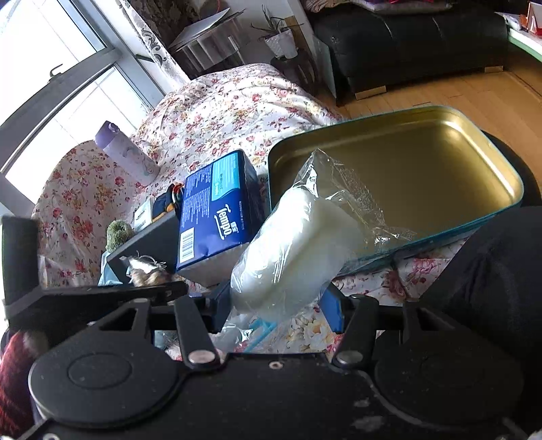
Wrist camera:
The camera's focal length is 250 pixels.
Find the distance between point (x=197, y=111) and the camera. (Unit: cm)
Point (x=197, y=111) sits about 60.1 centimeters away.
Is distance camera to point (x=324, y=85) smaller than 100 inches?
Yes.
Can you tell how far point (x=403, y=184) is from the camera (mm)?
Approximately 280 millimeters.
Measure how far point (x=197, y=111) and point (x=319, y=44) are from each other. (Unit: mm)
Approximately 729 millimeters.
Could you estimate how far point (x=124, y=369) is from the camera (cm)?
Its depth is about 4.4 centimeters.
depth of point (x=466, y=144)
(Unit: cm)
27.1 centimeters from the camera.
